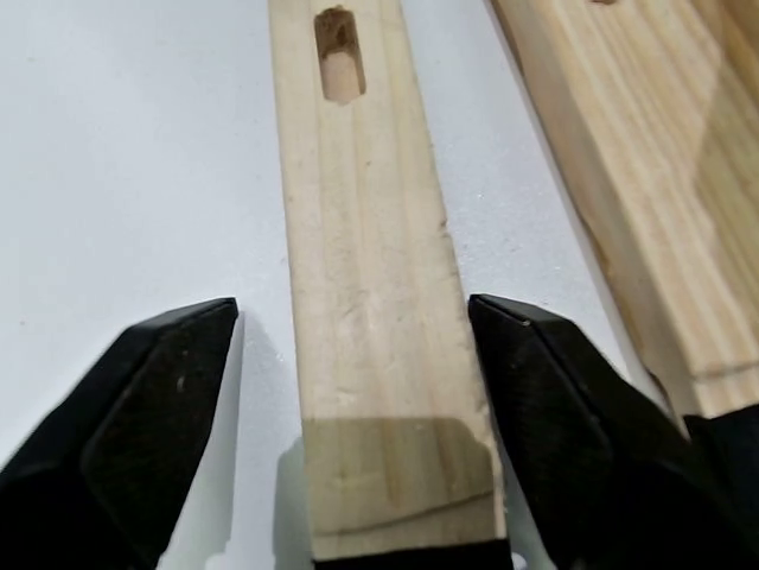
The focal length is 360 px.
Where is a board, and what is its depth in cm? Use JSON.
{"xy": [404, 463], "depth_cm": 6.9}
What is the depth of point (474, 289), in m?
0.108
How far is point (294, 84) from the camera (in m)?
0.096
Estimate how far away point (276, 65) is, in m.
0.099
